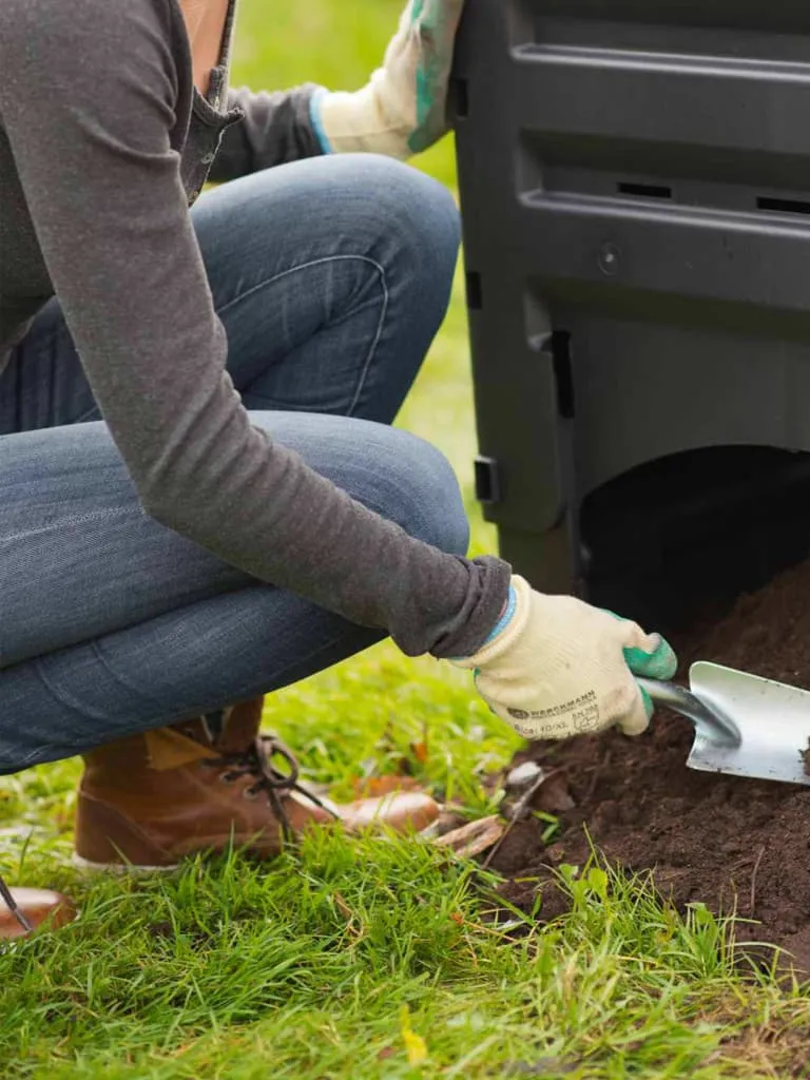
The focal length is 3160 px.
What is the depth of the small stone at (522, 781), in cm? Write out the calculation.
Edges: (535, 762), (508, 793)
True span ≈ 3.3 cm
Span in pixels = sqrt((535 - 508)^2 + (793 - 762)^2) = 41 px
Depth = focal length * true span / span in pixels = 3160 * 3.3 / 41 = 254.3 cm
